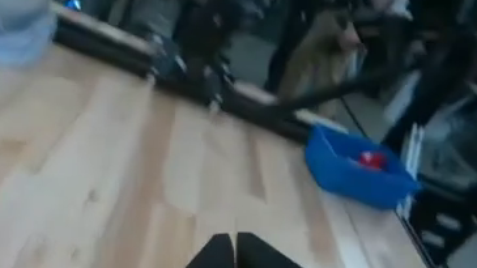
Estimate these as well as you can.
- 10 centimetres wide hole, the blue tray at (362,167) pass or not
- Nope
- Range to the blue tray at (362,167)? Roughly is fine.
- ~58 centimetres
